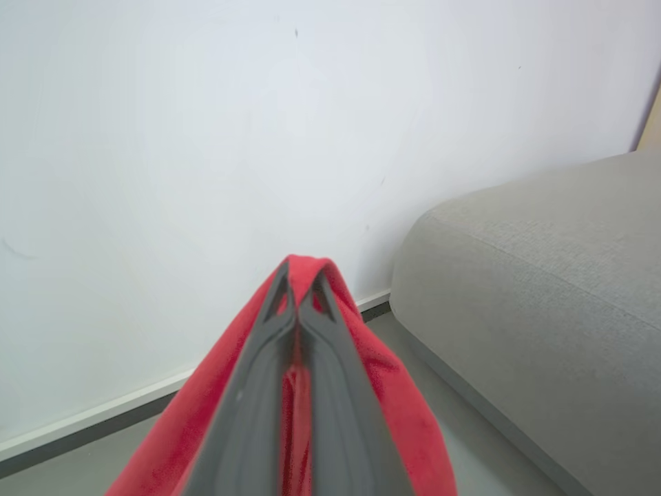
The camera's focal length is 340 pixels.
Input: Let me know the depth of the spot at pixel <63, 67>.
A) 48.1 centimeters
B) 32.2 centimeters
Output: B
Input: Please tell me whether the spot at pixel <262, 271> or the spot at pixel <441, 164> is farther from the camera.
A) the spot at pixel <262, 271>
B) the spot at pixel <441, 164>
Output: B
Input: the spot at pixel <43, 329> or the spot at pixel <78, 90> nearer to camera
A) the spot at pixel <78, 90>
B) the spot at pixel <43, 329>
Output: A
Input: What depth does the camera see the spot at pixel <10, 309> at?
A) 167.6 centimeters
B) 36.2 centimeters
C) 77.9 centimeters
D) 360.5 centimeters
Output: B
Input: Is distance camera to the spot at pixel <575, 377> smaller than 20 centimeters?
A) No
B) Yes
Output: A
Input: what is distance between the spot at pixel <78, 90> and the spot at pixel <43, 329>
A) 8.4 centimeters
B) 30.4 centimeters
C) 16.0 centimeters
Output: B
Input: Give me the direct distance from the spot at pixel <262, 271> to the spot at pixel <441, 164>.
A) 42.7 centimeters
B) 74.2 centimeters
Output: A
